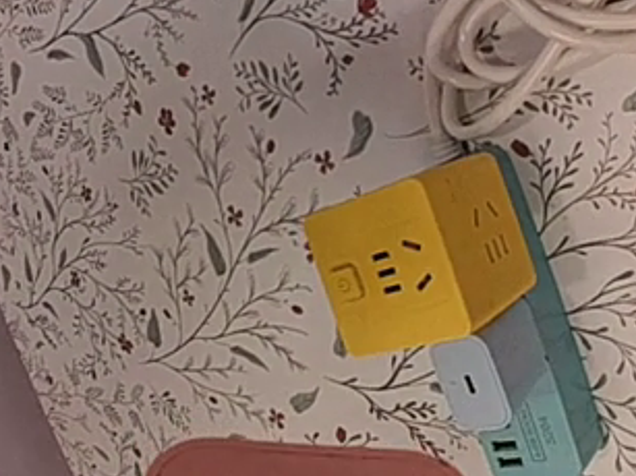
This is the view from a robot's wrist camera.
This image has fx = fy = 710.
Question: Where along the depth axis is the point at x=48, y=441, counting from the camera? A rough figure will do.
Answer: about 757 millimeters

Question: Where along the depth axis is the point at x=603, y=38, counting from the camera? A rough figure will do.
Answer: about 232 millimeters

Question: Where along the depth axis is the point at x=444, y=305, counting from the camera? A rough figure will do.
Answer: about 243 millimeters

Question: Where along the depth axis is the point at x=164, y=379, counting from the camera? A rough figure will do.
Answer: about 539 millimeters

